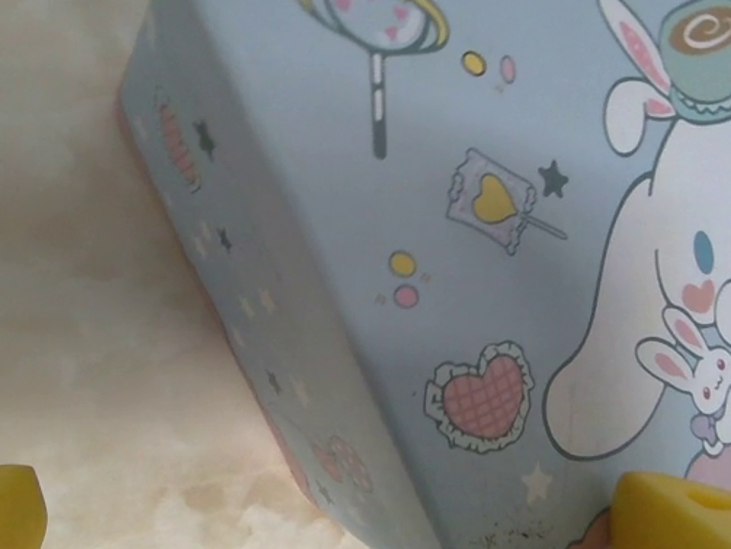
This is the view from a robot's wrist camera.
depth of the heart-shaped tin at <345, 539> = Not in the image
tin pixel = <446, 199>
